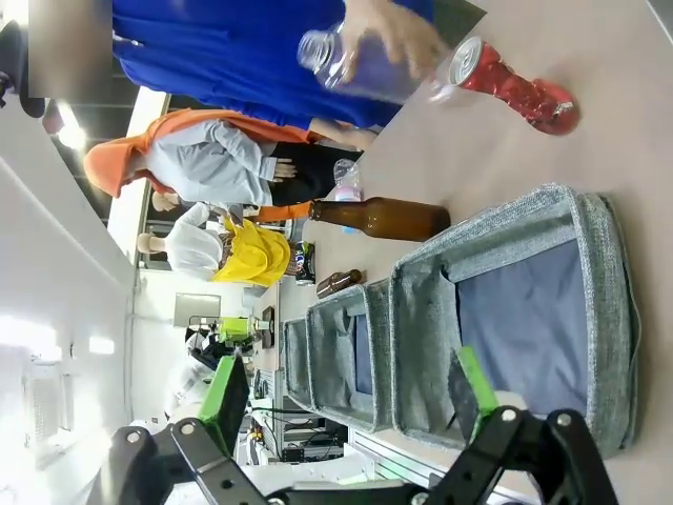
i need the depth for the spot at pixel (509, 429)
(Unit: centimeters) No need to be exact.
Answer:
9 cm
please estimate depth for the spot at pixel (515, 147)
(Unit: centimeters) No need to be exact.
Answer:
39 cm
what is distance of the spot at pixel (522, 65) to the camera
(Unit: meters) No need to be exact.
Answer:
0.37 m
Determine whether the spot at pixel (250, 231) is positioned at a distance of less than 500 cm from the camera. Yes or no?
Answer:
Yes
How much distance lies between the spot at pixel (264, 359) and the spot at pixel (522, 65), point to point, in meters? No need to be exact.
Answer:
2.55 m
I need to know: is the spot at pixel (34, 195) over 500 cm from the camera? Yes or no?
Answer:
No
